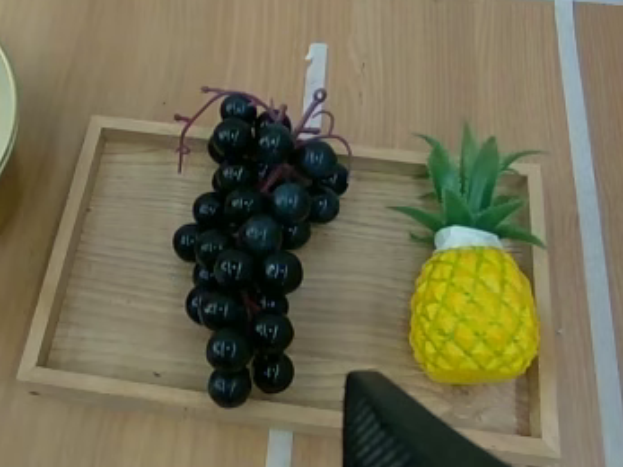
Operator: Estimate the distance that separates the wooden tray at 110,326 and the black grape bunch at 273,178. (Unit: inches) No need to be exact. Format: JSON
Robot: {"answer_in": 5}
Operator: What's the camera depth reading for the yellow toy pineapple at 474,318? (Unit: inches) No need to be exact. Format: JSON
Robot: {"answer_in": 12}
